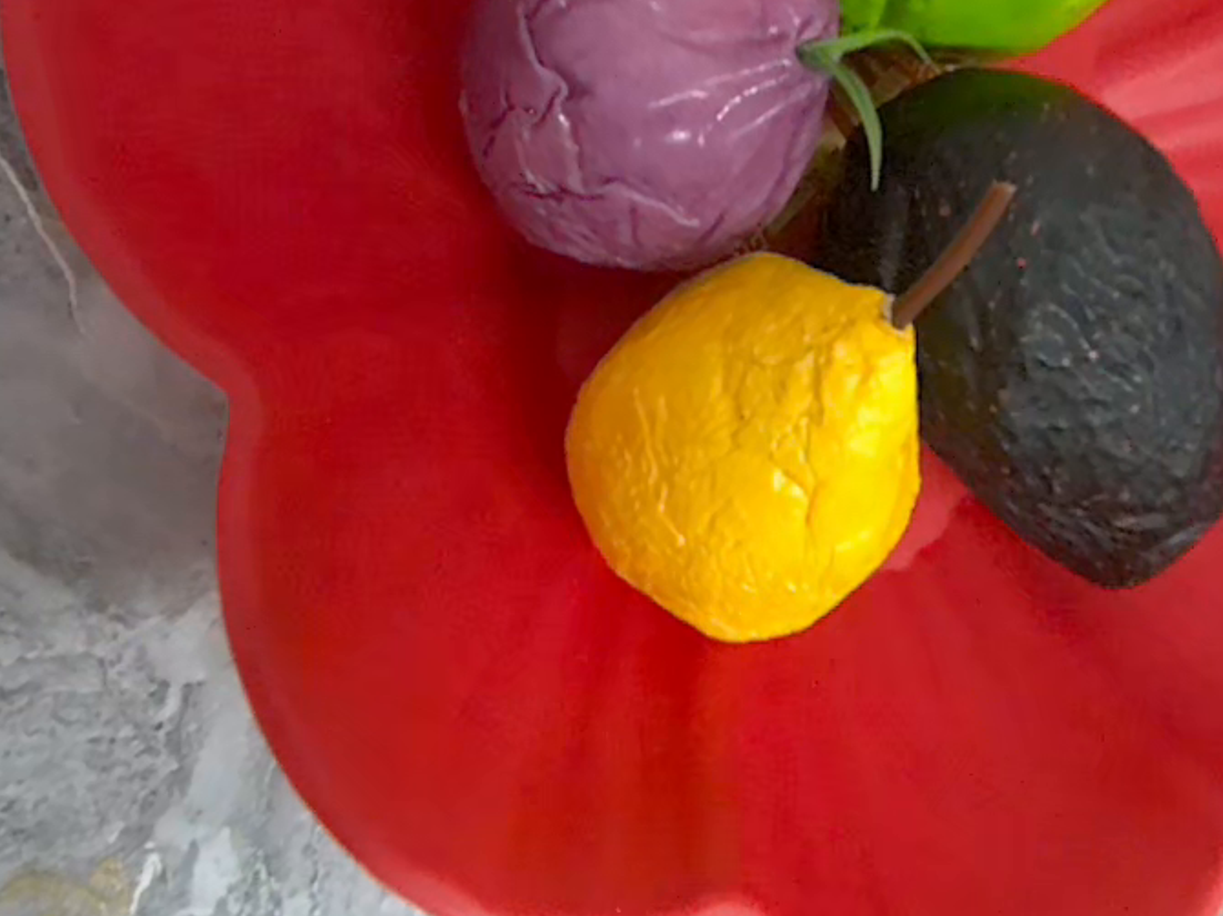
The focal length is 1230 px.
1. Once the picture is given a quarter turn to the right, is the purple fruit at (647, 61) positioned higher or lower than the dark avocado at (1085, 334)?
Higher.
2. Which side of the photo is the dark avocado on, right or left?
Right.
